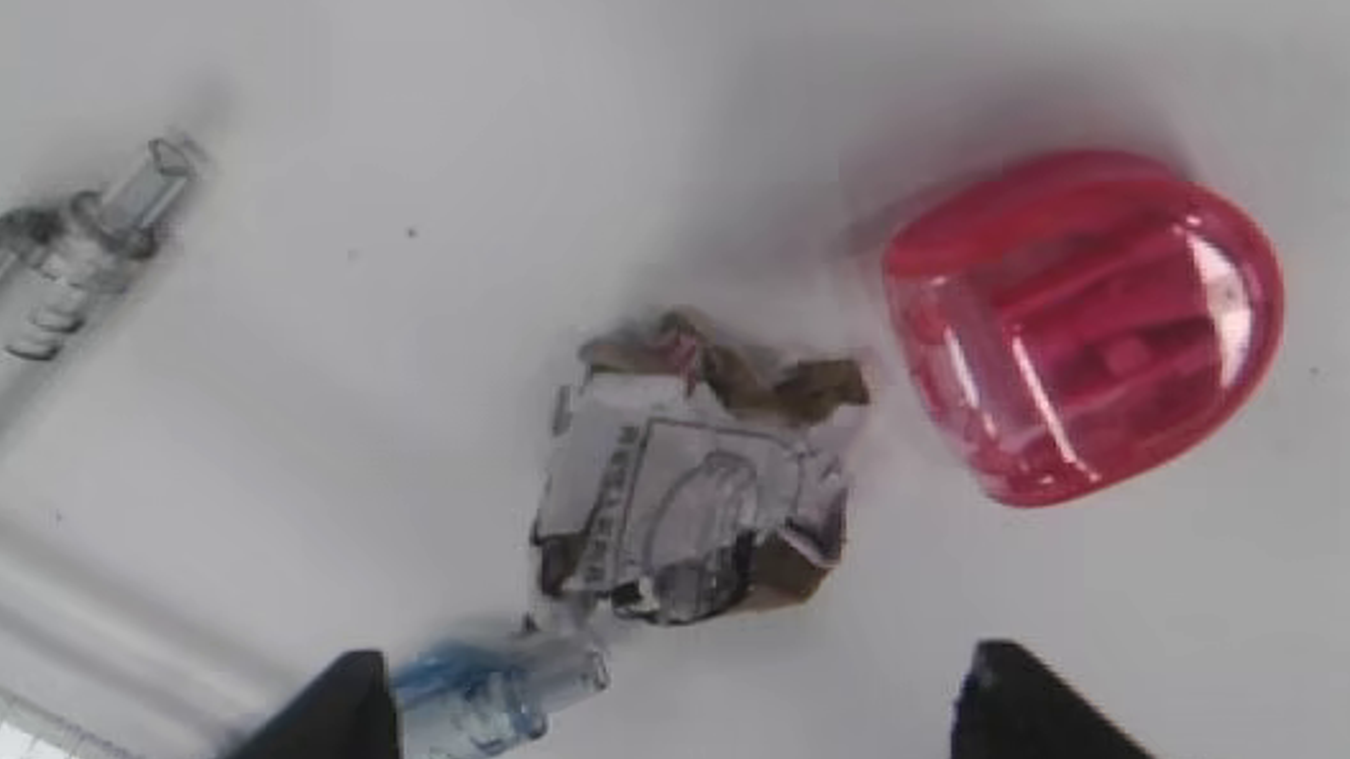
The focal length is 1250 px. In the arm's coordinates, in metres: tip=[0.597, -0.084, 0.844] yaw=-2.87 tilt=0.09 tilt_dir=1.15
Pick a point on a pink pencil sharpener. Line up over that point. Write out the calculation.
Pink pencil sharpener: pixel (1085, 323)
Going straight down, the gripper lands at: (674, 555)
Offset right in the image ~ 0.045 m
Offset up in the image ~ 0.022 m
Image right, in the arm's axes = (cos(yaw), sin(yaw)) = (cos(-2.87), sin(-2.87)) = (-0.963, -0.268)
Image up, in the arm's axes = (-sin(yaw), cos(yaw)) = (0.268, -0.963)
Move = offset right * image right + offset up * image up = 0.045 * (-0.963, -0.268) + 0.022 * (0.268, -0.963) = (-0.037, -0.033) m
Goal = tip + move = (0.597, -0.084) + (-0.037, -0.033) = (0.560, -0.117) m
Length of the move = sqrt((-0.037)**2 + (-0.033)**2) = 0.050 m
Lined up already (within 0.02 m)? 0.050 >= 0.02, so no
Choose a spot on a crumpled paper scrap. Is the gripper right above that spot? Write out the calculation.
Crumpled paper scrap: pixel (681, 499)
Going straight down, the gripper lands at: (674, 555)
Offset right in the image ~ 0.000 m
Offset up in the image ~ 0.005 m
Image right, in the arm's axes = (cos(yaw), sin(yaw)) = (cos(-2.87), sin(-2.87)) = (-0.963, -0.268)
Image up, in the arm's axes = (-sin(yaw), cos(yaw)) = (0.268, -0.963)
Move = offset right * image right + offset up * image up = 0.000 * (-0.963, -0.268) + 0.005 * (0.268, -0.963) = (0.001, -0.005) m
Goal = tip + move = (0.597, -0.084) + (0.001, -0.005) = (0.598, -0.089) m
Length of the move = sqrt(0.001**2 + (-0.005)**2) = 0.005 m
Lined up (within 0.02 m)? 0.005 < 0.02, so yes
